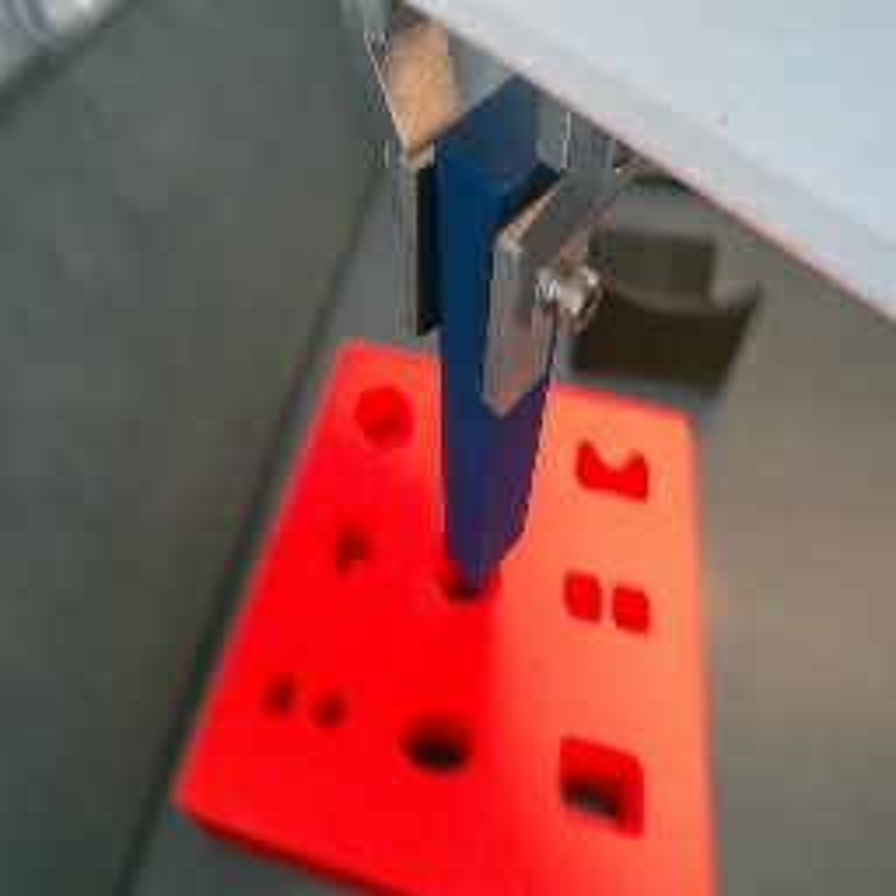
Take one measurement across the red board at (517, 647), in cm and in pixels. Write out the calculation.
Physical size ≈ 22.9 cm
Edge pixels: (252, 591), (700, 687)
Size in pixels = sqrt((700 - 252)^2 + (687 - 591)^2) = 458 px
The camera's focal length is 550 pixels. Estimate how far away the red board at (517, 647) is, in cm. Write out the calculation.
Distance = focal length * physical size / size in pixels = 550 * 22.9 / 458 = 27.5 cm
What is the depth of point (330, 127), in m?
0.526
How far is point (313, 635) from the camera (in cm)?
27.7
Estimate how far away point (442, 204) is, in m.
0.126
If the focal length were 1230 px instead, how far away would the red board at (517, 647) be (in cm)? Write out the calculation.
Distance = focal length * physical size / size in pixels = 1230 * 22.9 / 458 = 61.5 cm
